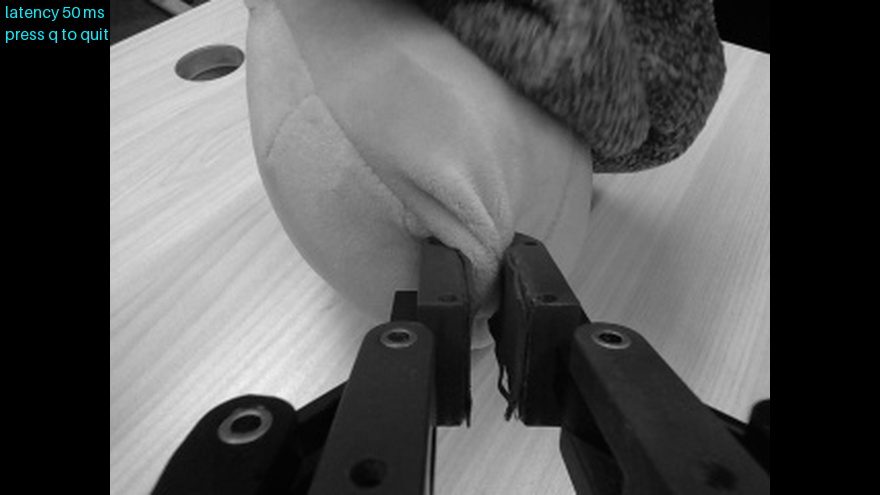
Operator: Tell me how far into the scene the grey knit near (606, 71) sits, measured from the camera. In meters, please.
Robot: 0.119 m
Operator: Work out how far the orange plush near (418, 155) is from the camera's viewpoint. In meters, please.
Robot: 0.088 m
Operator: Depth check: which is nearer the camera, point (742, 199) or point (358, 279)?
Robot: point (358, 279)
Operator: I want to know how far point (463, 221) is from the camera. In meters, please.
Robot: 0.092 m
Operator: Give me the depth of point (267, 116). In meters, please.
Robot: 0.098 m
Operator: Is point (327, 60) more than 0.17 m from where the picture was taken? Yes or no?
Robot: no
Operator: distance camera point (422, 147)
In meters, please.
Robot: 0.089 m
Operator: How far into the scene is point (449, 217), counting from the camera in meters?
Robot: 0.092 m
